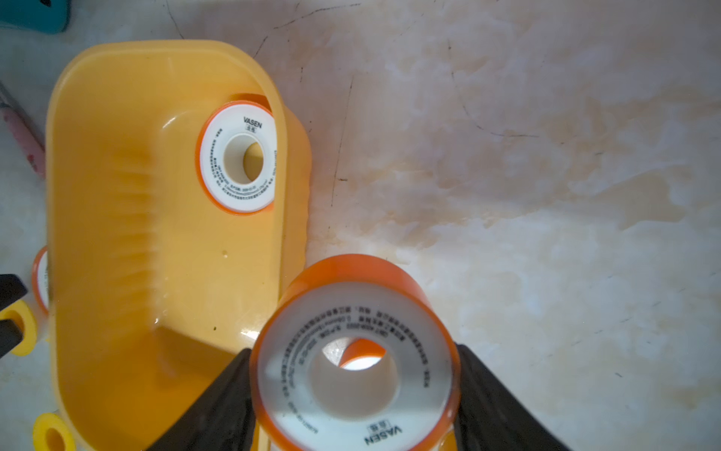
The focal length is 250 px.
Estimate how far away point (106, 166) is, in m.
0.183
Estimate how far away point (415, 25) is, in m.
0.168
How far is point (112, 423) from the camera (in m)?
0.181
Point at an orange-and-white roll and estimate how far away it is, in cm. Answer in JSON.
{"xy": [389, 406], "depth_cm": 7.4}
